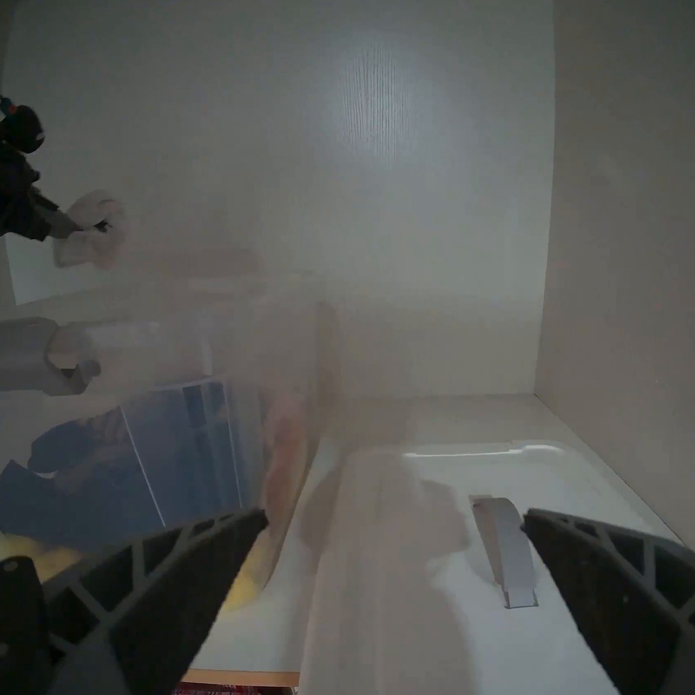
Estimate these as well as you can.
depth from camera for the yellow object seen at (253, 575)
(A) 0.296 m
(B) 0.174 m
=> (A)
